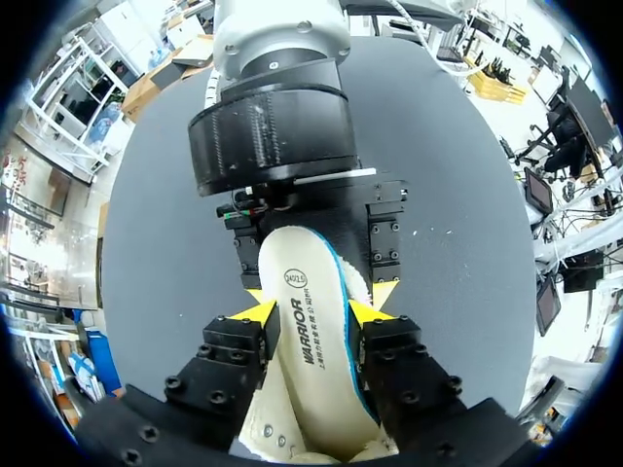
<question>How far does the point at 304,400 lie from the point of view of this shot (mm)?</question>
<answer>97 mm</answer>
<question>Work out how far the point at 361,312 is from the point at 336,70. Use mm.</question>
<answer>121 mm</answer>
<question>The point at 361,312 is less than 60 mm from camera, true? (yes/no)</question>
<answer>No</answer>
<question>Range to the point at 388,168 (mm)?</question>
<answer>196 mm</answer>
